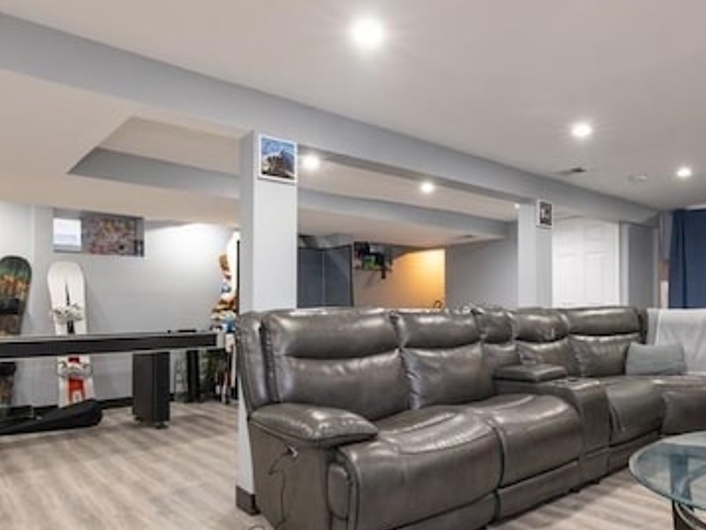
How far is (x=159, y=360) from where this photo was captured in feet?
16.5

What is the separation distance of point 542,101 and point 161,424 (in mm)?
4063

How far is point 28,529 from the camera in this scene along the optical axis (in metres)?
2.77

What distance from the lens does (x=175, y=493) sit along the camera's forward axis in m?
3.21

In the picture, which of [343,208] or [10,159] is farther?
[343,208]

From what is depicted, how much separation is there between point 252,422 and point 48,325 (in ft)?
14.2

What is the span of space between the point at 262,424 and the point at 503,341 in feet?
5.97

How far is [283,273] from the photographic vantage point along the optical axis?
314 centimetres

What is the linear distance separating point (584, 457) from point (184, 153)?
3.47 meters

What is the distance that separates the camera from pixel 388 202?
240 inches

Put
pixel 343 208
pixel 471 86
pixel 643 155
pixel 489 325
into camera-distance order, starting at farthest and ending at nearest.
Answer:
pixel 343 208 > pixel 643 155 > pixel 489 325 > pixel 471 86

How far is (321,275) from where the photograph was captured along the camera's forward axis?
871 centimetres

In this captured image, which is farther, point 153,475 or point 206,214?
point 206,214

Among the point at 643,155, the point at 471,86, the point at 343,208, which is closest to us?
the point at 471,86

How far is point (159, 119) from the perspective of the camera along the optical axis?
305 cm

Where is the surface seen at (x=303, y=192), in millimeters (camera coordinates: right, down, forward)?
(-435, -690, 5406)

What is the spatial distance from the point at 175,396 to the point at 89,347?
1.90 meters

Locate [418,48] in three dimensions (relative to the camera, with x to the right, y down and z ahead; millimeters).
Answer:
(321, -1012, 2575)

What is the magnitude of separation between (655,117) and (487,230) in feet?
12.9

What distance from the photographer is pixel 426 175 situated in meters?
4.11

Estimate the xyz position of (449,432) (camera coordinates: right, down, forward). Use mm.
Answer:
(425, 715, 2295)

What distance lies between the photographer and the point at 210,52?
271cm

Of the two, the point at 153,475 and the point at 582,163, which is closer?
the point at 153,475
